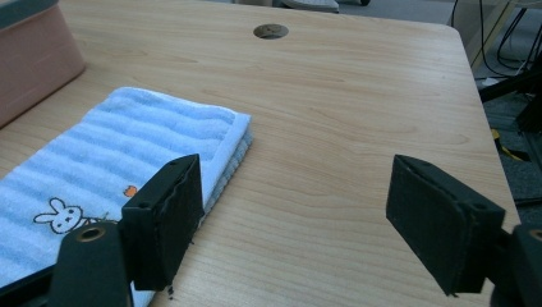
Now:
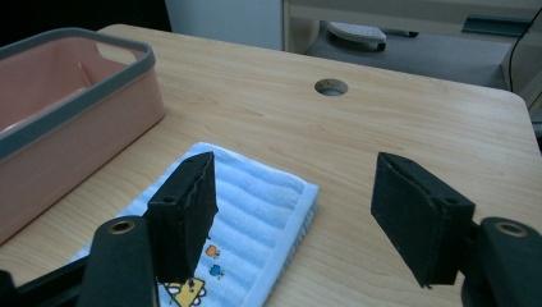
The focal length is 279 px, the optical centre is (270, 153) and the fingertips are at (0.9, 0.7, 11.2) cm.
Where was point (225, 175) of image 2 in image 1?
[149, 117]
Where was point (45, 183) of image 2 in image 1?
out of view
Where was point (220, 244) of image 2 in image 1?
[140, 184]
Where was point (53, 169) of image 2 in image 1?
out of view
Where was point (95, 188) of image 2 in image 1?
out of view
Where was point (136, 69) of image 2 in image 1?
[29, 3]
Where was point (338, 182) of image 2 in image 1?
[276, 115]
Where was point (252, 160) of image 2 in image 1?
[179, 98]
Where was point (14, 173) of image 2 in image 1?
out of view
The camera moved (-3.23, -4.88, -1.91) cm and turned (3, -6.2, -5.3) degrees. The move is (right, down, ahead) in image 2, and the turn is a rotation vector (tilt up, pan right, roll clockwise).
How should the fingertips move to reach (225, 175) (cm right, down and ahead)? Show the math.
Match in image 1: (149, 117)
Lens distortion: small
Corrected for the turn = (149, 117) rotated by (-3, 6.2, 5.3) degrees = (187, 124)
Shift in y = 124 − 175 = -51 px
Pixels from centre = 124 − 153 = -29 px
Depth = (focal length × move down − pixels from centre × move ahead) ÷ shift = (279 × (-4.88) − (-29) × (-1.91)) ÷ (-51) = (-1361.52 − 55.39) ÷ (-51) = -1416.91 ÷ (-51) = 27.8 cm
Right of the camera = (x − centre x) × depth ÷ focal length = (225 − 270) × 27.8 ÷ 279 = -4.5 cm
Down from the camera = (y − centre y) × depth ÷ focal length = (175 − 153) × 27.8 ÷ 279 = 2.2 cm
From the fingertips = (right, down, depth) − fingertips = (-4.5, 2.2, 27.8) − (0.9, 0.7, 11.2) = (-5.4, 1.5, 16.6) cm
Between the fingers? no
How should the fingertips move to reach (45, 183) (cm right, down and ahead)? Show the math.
Match in image 1: out of view, so can't triangulate
Depth ≈ 25.7 cm
Right of the camera ≈ -21.0 cm
Down from the camera ≈ 2.8 cm
From the fingertips = (right, down, depth) − fingertips = (-21.0, 2.8, 25.7) − (0.9, 0.7, 11.2) = (-21.9, 2.1, 14.5) cm
Between the fingers? no
